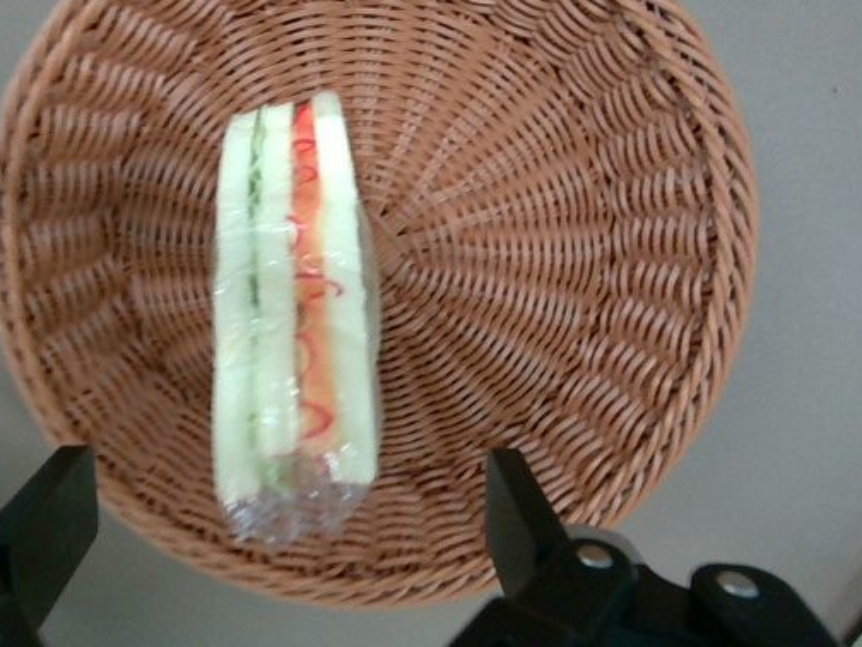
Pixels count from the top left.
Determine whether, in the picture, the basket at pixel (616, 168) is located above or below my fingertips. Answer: Above.
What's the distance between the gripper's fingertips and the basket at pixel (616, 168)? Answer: 0.191 meters.
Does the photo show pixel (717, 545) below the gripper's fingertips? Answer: Yes.
